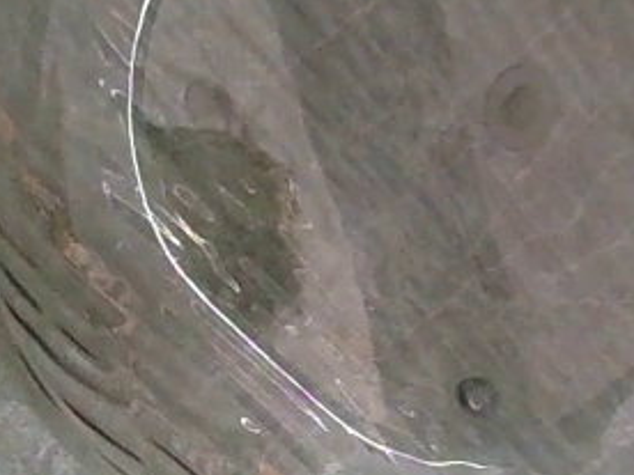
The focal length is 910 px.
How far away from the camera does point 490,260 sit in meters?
0.137

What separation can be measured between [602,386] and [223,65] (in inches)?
3.33

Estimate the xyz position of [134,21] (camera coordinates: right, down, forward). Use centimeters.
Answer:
(-2.2, -2.6, 11.0)

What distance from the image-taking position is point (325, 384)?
133mm

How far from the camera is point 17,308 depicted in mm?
114

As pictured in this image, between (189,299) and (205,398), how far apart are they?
15 millimetres

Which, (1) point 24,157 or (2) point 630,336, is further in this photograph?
(2) point 630,336

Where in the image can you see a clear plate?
(508, 120)

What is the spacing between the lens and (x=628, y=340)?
151mm

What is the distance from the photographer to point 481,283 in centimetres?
13.8

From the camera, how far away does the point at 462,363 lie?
140 millimetres

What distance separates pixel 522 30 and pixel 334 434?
0.214 feet

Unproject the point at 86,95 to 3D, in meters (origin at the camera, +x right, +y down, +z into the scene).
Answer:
(-0.028, -0.017, 0.110)

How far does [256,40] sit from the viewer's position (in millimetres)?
116

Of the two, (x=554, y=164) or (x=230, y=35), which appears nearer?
(x=230, y=35)

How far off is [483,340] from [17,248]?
2.79 inches

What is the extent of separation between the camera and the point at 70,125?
0.362ft
